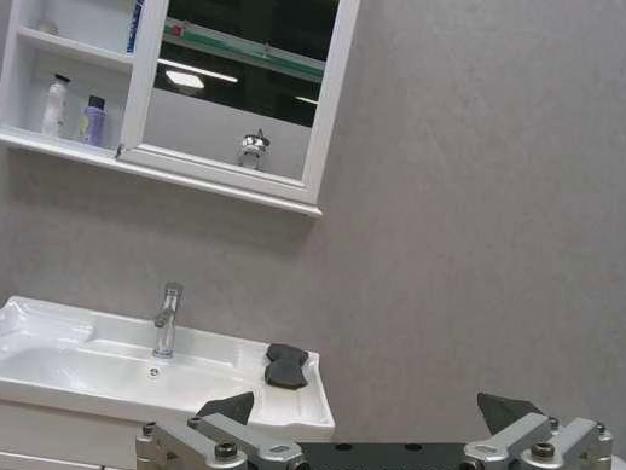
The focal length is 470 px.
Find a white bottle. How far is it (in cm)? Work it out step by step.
Location: (52, 126)
Edges: (51, 134), (61, 75)
Span in pixels = sqrt((61 - 51)^2 + (134 - 75)^2) = 60 px
Actual span ≈ 13.7 cm
Depth = focal length * actual span / span in pixels = 470 * 13.7 / 60 = 107.3 cm
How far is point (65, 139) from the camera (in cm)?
112.5
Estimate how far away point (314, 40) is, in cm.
111.0
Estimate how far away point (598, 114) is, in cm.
131.0
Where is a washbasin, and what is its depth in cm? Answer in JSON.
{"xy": [41, 353], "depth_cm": 103.5}
